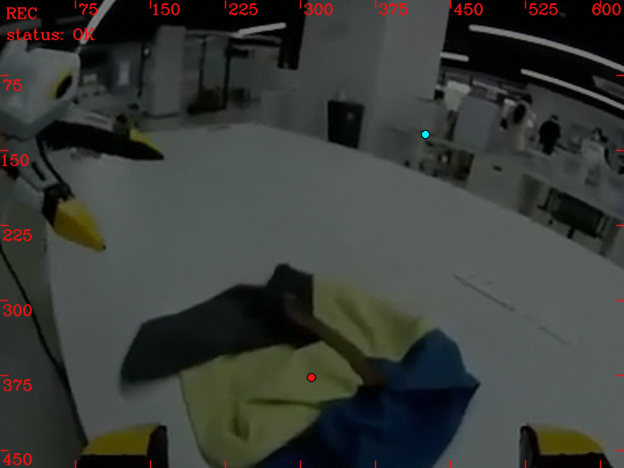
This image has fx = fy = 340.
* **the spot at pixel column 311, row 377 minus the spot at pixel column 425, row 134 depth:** -2285 mm.
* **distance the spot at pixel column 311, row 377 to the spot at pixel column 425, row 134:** 2638 mm.
